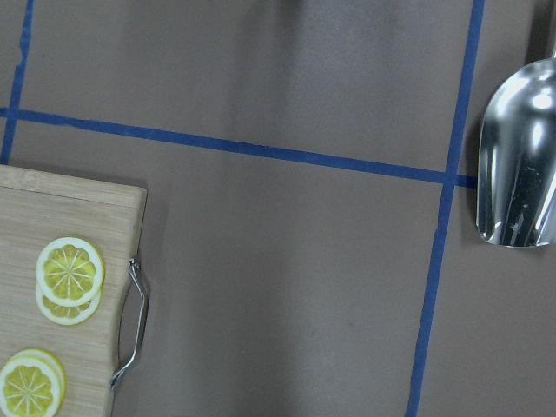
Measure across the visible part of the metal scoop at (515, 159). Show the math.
Physical size ≈ 13.8 cm
Edges: (515, 72), (515, 247)
Size in the image = 247 - 72 = 175 px
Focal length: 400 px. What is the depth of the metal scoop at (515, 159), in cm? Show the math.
Distance from the camera = focal length * physical size / size in the image = 400 * 13.8 / 175 = 31.5 cm
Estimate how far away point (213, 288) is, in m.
0.354
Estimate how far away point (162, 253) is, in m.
0.357
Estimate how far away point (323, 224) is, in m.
0.348
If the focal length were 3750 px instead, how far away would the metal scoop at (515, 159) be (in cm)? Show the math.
Distance from the camera = focal length * physical size / size in the image = 3750 * 13.8 / 175 = 295.7 cm
